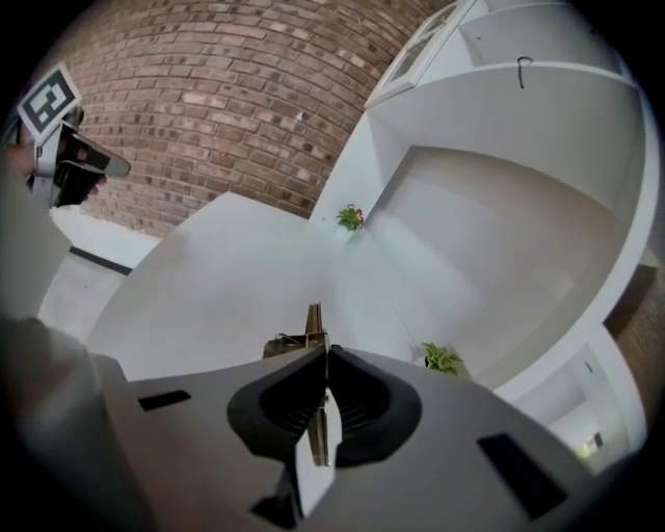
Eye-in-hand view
1. Camera-to-surface at column 238, row 176 range in m? Round it.
0.58 m
2. Distance from the surface at column 201, row 213 to the surface at column 430, row 219 in m? Round it.
0.71 m
3. depth of the surface at column 430, row 219
[m] Round it.
0.48 m
4. I need to know which is nearer the camera, the surface at column 365, row 150 or the surface at column 423, row 370.
the surface at column 423, row 370
5. Let me know the depth of the surface at column 450, row 249. [m] Round it.
0.40 m
6. Compute the norm of the vector from the surface at column 365, row 150 to the surface at column 238, row 176. [m] Round it.
0.55 m
7. Find the real distance, not the image one, between the surface at column 450, row 249 and the surface at column 384, row 235. [m] Round it.
0.32 m
8. depth check: the surface at column 384, row 235 beyond the surface at column 201, row 213?
yep
